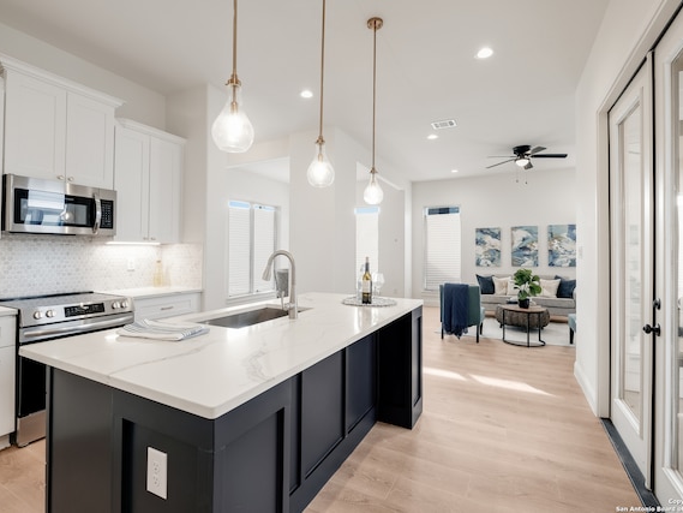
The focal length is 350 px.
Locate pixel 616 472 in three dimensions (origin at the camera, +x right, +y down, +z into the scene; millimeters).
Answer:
(1631, 1284, 2137)

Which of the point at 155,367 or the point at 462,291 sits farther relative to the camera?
the point at 462,291

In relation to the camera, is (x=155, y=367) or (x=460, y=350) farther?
(x=460, y=350)

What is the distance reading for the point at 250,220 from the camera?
280 inches

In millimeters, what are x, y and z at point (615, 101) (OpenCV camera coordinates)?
(1991, -1128, 2621)

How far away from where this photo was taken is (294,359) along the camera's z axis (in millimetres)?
1290

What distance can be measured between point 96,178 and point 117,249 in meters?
0.77

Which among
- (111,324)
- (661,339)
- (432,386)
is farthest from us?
(432,386)

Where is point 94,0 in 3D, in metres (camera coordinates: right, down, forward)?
(-1.74, -1.80, 2.46)

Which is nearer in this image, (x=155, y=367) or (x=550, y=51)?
(x=155, y=367)

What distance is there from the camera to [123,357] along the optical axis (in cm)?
127

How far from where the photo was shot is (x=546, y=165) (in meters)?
7.26

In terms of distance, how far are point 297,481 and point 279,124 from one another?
4.25 meters

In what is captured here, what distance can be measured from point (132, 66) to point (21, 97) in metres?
1.10

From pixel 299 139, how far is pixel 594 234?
372 cm

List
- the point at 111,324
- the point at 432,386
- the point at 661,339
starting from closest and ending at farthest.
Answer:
the point at 661,339
the point at 111,324
the point at 432,386

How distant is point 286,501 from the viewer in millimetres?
1323

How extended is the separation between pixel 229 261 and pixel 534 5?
5720mm

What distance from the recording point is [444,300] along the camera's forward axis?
17.5 ft

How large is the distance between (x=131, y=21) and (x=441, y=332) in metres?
5.36

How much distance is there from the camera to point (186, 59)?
3.21m

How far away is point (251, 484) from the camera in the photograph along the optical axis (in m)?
1.18

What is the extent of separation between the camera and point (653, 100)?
1.95m
